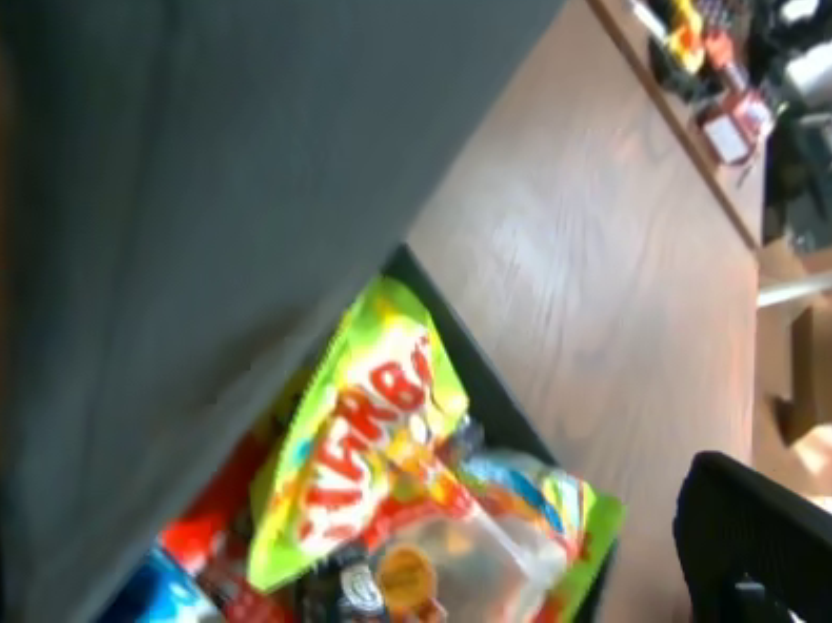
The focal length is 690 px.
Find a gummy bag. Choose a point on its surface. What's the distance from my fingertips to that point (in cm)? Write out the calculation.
Where the fingertips would meet: pixel (349, 486), depth ~ 9.5 cm
Gummy bag: pixel (382, 409), depth ~ 24.1 cm
Forward = object depth - fingertip depth = 24.1 - 9.5 = 14.6 cm
Right of the fingertips ~ 1.0 cm
Down from the fingertips ~ 2.4 cm
Total distance = sqrt(forward**2 + right**2 + down**2) = sqrt(14.6**2 + 1.0**2 + 2.4**2) = 14.8 cm
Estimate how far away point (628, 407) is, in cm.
51.9
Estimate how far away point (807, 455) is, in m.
2.418
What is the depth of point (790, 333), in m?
2.502
